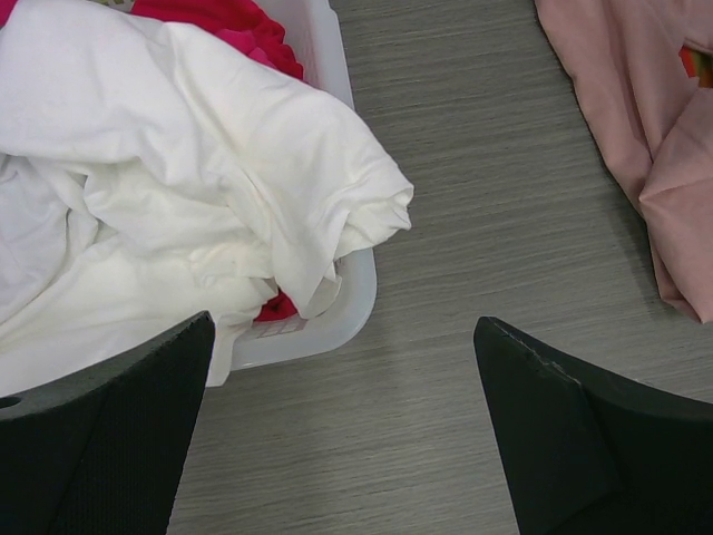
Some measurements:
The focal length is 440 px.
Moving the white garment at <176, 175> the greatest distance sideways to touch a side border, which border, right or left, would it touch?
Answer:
right
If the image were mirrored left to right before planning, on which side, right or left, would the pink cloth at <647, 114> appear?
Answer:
left
